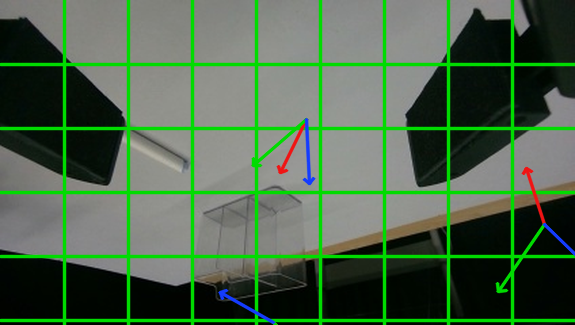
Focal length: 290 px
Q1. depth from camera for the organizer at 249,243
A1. Roughly 32.9 cm.

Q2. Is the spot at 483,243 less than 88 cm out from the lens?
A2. Nope.

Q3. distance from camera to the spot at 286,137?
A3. Roughly 27.7 cm.

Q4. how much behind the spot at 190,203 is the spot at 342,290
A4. Roughly 153.0 cm.

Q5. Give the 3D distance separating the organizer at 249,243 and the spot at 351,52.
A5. Roughly 22.8 cm.

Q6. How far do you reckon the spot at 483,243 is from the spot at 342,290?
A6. Roughly 87.2 cm.

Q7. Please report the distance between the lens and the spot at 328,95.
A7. Roughly 23.5 cm.

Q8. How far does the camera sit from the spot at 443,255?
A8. Roughly 153.8 cm.

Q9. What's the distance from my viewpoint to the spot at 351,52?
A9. Roughly 20.2 cm.

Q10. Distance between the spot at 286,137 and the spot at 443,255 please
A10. Roughly 158.5 cm.

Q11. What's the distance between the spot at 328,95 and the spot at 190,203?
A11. Roughly 24.0 cm.

